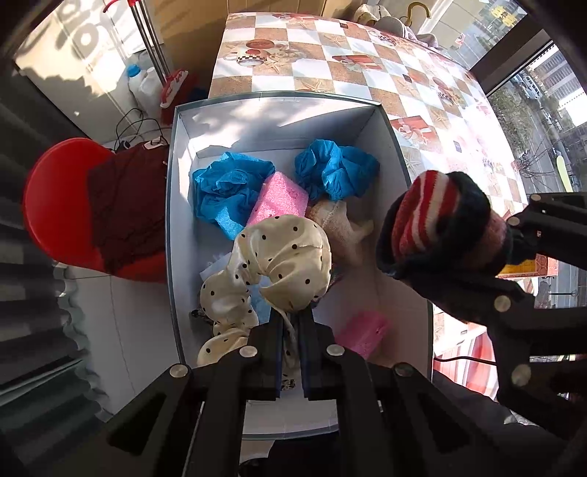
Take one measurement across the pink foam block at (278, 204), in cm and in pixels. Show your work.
Actual span ≈ 4.7 cm
Endpoints: (258, 196), (304, 215)
Apparent span = √((304 − 258)² + (215 − 196)²) = 50 px
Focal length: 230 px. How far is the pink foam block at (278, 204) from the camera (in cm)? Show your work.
Depth = focal length × actual span / apparent span = 230 × 4.7 / 50 = 21.6 cm
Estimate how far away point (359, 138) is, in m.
0.243
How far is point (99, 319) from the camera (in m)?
0.697
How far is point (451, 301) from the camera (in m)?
0.071
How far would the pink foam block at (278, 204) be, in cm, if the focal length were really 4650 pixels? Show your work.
Depth = focal length × actual span / apparent span = 4650 × 4.7 / 50 = 437.1 cm
